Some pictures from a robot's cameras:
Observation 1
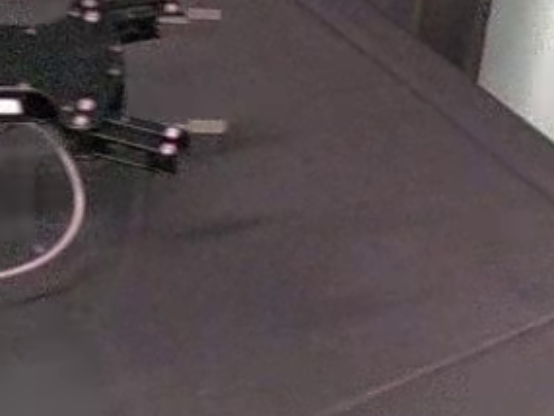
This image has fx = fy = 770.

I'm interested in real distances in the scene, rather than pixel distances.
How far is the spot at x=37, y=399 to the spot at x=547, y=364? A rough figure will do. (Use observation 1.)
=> Roughly 253 mm.
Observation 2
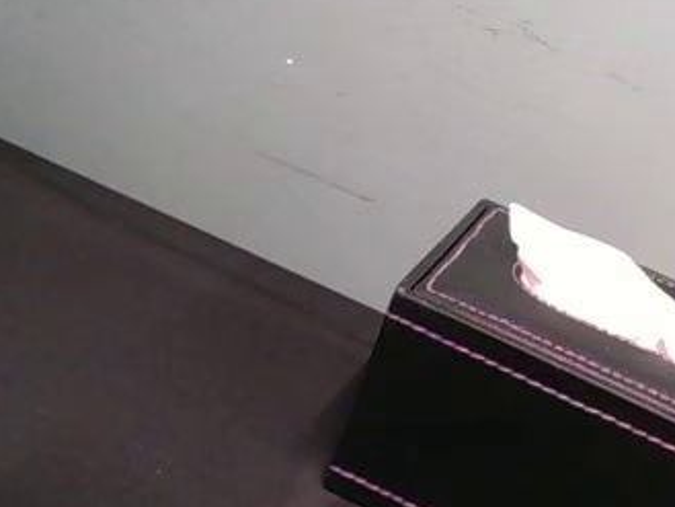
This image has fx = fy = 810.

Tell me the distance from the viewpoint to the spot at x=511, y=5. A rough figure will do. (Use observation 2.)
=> Roughly 621 mm.
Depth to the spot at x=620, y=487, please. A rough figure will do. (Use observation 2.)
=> Roughly 268 mm.
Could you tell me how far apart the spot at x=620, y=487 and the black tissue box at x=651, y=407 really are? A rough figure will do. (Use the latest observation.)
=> Roughly 32 mm.
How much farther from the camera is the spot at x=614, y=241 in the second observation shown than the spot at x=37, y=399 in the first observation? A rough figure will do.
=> 271 mm.
